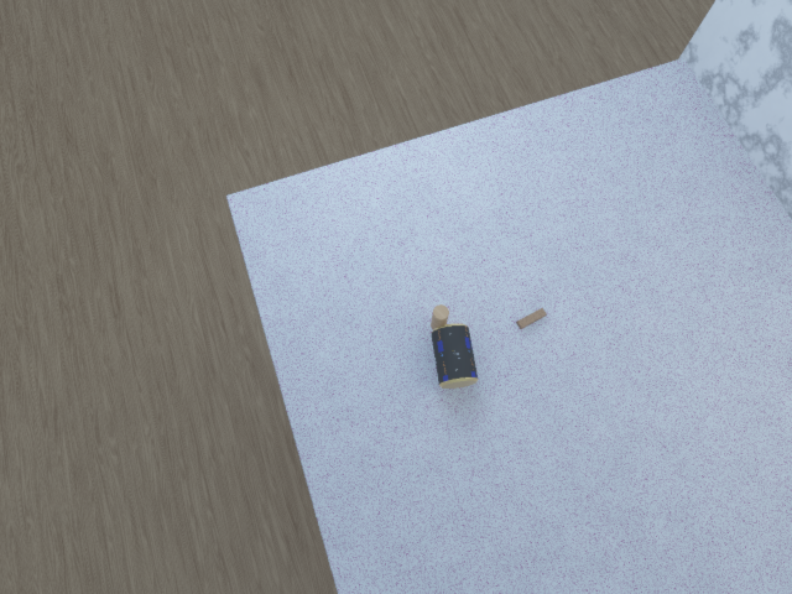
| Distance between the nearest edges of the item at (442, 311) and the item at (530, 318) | 5.5 inches |
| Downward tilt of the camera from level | 70 deg |
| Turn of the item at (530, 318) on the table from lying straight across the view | 28 deg |
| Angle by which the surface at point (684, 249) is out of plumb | 90 deg |
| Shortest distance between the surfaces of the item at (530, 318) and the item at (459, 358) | 4.1 inches |
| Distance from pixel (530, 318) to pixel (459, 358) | 7.4 inches |
